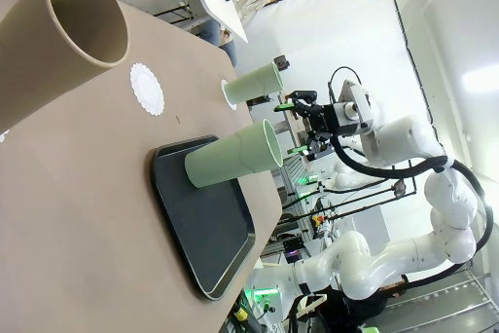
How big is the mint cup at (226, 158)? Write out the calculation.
Physical size ~ 16.5 cm
Endpoints: (186, 172), (277, 141)
Size in the image = sqrt((277 - 186)**2 + (172 - 141)**2) = 96 px
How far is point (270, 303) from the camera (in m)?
1.04
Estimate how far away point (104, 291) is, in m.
0.33
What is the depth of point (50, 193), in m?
0.29
